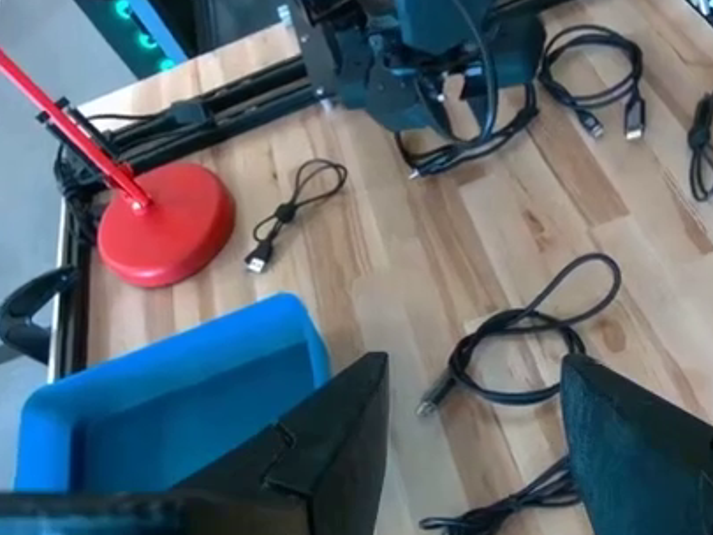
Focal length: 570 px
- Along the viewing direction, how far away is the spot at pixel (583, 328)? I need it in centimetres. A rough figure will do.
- 45 centimetres.
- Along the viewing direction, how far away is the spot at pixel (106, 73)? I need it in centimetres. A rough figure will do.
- 282 centimetres.
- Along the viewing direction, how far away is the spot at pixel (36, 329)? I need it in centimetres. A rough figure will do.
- 64 centimetres.
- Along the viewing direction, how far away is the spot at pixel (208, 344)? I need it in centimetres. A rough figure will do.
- 51 centimetres.
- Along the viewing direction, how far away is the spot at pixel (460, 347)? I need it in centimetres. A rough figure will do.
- 46 centimetres.
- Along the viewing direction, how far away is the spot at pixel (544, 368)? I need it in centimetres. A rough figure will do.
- 44 centimetres.
